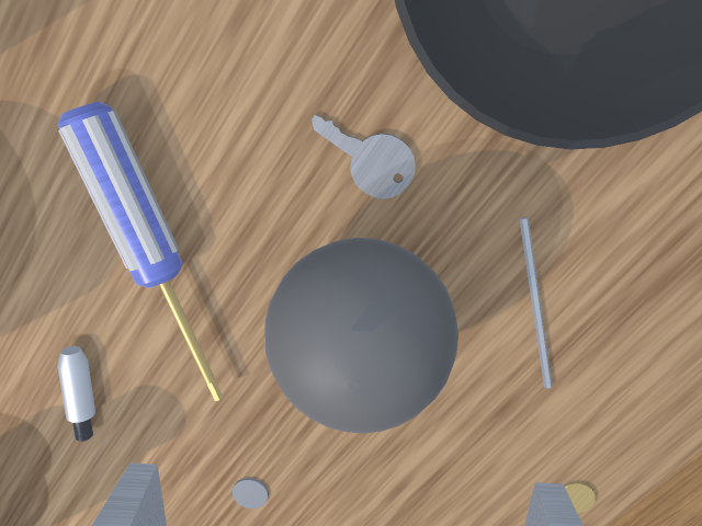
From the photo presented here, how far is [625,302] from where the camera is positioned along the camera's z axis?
24.6 cm

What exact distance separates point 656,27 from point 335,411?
0.577 feet

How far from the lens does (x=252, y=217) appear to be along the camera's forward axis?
24.7 centimetres

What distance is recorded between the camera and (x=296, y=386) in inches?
7.71

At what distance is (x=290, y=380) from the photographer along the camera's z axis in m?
0.197

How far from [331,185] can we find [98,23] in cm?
11.2

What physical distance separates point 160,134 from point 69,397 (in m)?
0.135

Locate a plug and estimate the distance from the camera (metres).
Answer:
(77, 391), 0.273 metres

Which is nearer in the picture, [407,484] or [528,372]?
[528,372]

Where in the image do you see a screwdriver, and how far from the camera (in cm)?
(128,209), 22.8 cm

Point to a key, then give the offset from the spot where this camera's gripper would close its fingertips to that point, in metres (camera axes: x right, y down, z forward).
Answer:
[373, 159], offset (0.011, -0.104, 0.089)

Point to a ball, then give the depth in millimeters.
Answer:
(361, 335), 184 millimeters

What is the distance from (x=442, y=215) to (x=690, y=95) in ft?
0.317

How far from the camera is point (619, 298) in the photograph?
246 millimetres

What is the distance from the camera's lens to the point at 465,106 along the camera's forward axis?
191 mm

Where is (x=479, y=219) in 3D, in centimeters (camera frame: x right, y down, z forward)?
(5.4, -1.8, 23.9)

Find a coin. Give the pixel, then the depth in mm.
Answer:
(250,493), 298 mm

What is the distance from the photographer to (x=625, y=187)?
229 mm

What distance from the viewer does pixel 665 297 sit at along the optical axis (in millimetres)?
244

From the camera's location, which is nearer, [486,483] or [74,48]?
[74,48]

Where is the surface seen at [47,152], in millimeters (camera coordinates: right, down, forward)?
(-131, -47, 245)

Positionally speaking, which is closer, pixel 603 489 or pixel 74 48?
pixel 74 48
